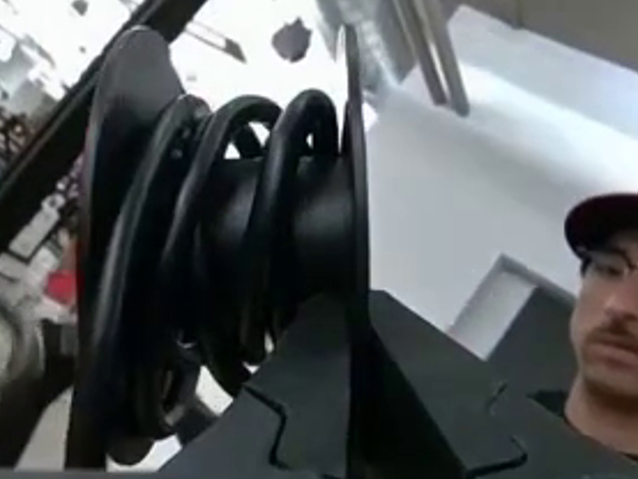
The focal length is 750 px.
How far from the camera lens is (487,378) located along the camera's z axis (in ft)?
0.252

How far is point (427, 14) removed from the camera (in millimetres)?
3367

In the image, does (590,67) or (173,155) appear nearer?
(173,155)

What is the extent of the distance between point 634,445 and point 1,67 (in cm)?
450.5

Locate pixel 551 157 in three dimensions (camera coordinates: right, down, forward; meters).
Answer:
(1.128, -0.402, 3.683)

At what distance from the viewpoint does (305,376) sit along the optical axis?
0.076 meters

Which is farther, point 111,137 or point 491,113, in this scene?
point 491,113

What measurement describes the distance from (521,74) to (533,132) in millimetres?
332

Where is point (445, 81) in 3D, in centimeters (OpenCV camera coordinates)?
(63.5, -79.8, 376.7)

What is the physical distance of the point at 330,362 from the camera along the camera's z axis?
0.080 metres

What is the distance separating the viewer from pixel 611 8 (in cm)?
333.4

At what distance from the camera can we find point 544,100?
3.772m

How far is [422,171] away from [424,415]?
3.839 metres

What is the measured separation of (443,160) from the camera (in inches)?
151.38

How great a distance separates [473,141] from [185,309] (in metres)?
3.833

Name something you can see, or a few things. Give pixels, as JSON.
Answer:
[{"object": "thin black flexible cable", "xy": [201, 268]}]

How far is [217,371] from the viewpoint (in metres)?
0.118

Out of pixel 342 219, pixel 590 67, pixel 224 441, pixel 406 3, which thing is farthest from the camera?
pixel 590 67
